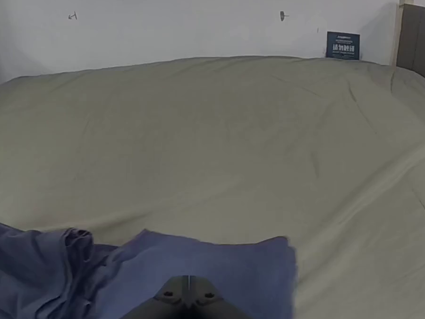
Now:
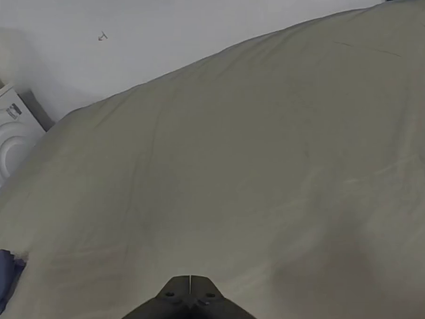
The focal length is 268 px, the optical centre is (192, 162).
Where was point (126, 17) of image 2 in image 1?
[100, 5]
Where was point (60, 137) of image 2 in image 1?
[4, 96]
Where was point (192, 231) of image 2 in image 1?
[131, 174]
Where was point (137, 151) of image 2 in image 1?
[86, 117]
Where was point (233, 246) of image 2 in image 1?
[164, 185]
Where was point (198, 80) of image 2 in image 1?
[148, 77]
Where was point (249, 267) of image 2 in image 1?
[174, 198]
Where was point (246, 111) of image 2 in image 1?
[186, 106]
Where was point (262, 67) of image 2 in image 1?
[205, 79]
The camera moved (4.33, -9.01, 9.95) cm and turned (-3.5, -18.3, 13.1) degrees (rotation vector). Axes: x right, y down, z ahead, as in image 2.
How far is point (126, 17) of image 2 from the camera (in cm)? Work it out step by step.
In image 1: (100, 5)
Lens distortion: too large to triangulate
Depth: about 101.7 cm
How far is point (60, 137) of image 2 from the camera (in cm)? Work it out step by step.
In image 1: (4, 96)
Lens distortion: too large to triangulate
Depth: about 101.5 cm
